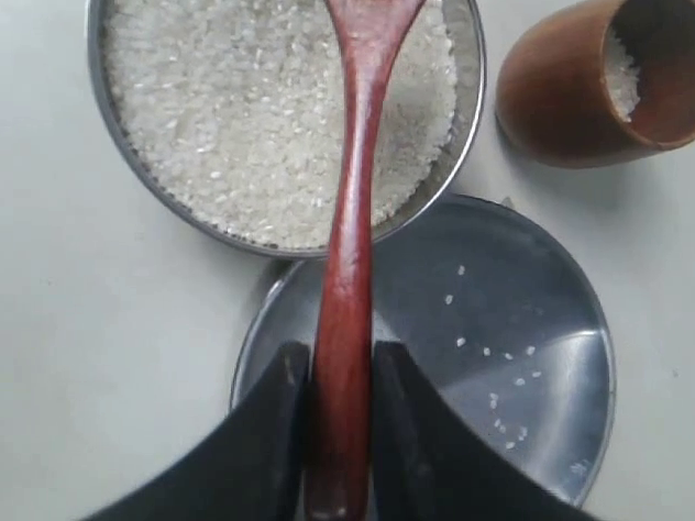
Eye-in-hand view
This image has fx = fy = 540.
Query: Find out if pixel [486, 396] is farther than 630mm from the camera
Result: no
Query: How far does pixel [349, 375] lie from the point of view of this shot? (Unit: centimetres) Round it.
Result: Estimated at 11cm.
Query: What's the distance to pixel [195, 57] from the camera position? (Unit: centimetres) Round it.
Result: It's 18cm away.
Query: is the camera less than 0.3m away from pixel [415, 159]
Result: yes
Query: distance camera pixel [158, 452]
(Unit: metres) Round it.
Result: Looks like 0.24m.
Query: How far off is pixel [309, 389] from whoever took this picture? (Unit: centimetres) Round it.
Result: Its depth is about 10cm.
